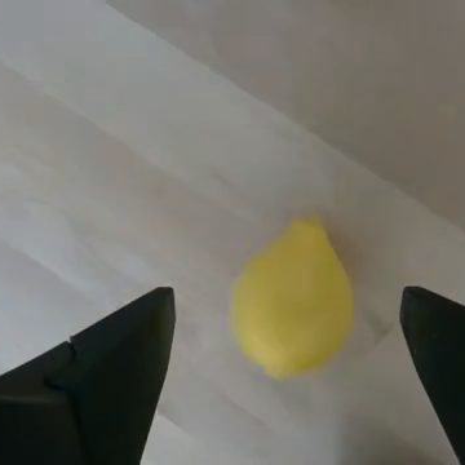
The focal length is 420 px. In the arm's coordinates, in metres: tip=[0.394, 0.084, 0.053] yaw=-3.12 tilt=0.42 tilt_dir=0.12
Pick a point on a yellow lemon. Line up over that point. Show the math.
Yellow lemon: at (292, 300)
Going straight down, the gripper lands at: (326, 257)
Gap right in the image ≈ -0.007 m
Gap up in the image ≈ -0.010 m
Image right, in the arm's axes = (cos(yaw), sin(yaw)) = (cos(-3.12), sin(-3.12)) = (-1.000, -0.022)
Image up, in the arm's axes = (-sin(yaw), cos(yaw)) = (0.022, -1.000)
Move = gap right × image right + gap up × image up = -0.007 × (-1.000, -0.022) + (-0.010) × (0.022, -1.000) = (0.007, 0.010) m
New position = tip + move = (0.394, 0.084) + (0.007, 0.010) = (0.401, 0.094) m
Distance to move = √(0.007² + 0.010²) = 0.012 m
Already lined up (within 0.02 m)? 0.012 < 0.02, so yes
